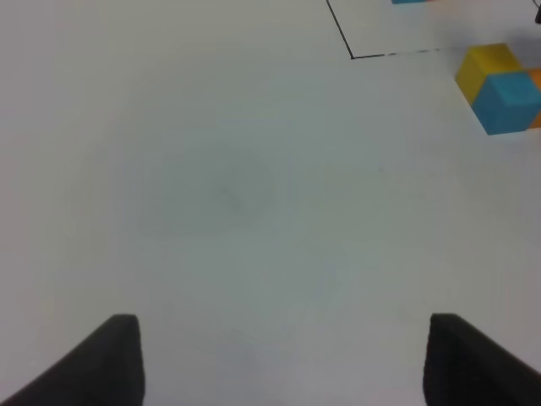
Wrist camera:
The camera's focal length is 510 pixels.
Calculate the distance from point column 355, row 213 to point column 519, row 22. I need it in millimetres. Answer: 306 mm or so.
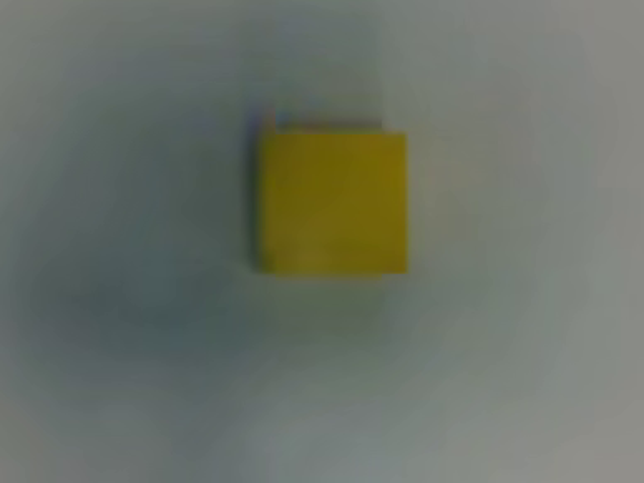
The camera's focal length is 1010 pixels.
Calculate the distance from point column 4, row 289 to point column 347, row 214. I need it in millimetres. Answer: 112 mm or so.
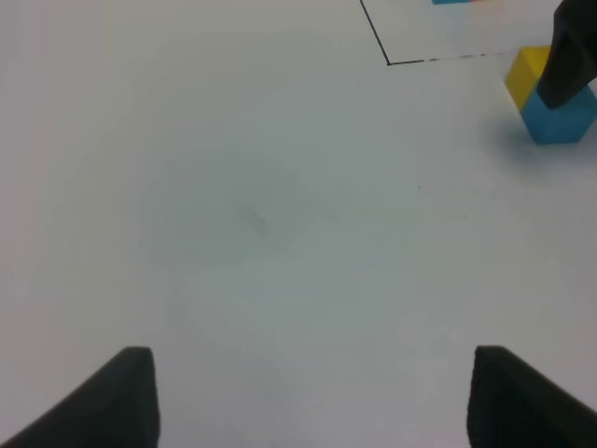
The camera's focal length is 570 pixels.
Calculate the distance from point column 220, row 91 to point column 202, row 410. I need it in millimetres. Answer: 269 mm or so.
